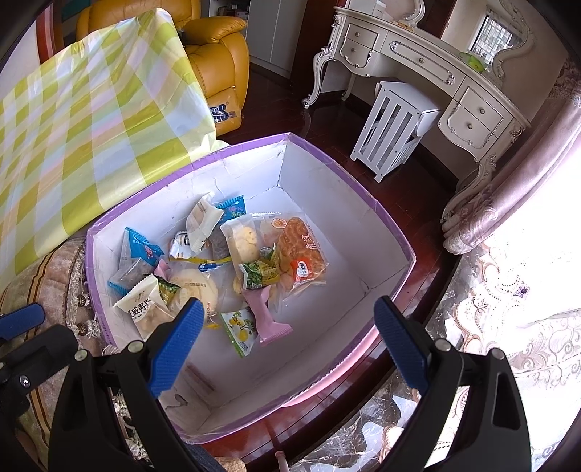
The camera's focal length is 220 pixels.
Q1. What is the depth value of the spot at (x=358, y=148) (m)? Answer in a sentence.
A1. Its depth is about 1.090 m.

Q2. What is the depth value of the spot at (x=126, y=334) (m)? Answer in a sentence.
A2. Its depth is about 0.172 m.

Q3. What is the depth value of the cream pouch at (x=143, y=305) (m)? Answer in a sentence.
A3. Its depth is about 0.184 m.

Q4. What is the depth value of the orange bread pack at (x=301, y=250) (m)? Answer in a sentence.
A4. Its depth is about 0.278 m.

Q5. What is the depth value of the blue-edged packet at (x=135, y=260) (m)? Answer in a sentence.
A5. Its depth is about 0.222 m.

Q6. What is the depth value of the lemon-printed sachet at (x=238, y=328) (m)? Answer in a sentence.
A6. Its depth is about 0.238 m.

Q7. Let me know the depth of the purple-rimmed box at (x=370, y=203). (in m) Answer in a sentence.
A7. The depth is 0.262 m.

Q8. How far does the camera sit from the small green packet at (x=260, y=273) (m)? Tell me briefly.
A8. About 0.249 m from the camera.

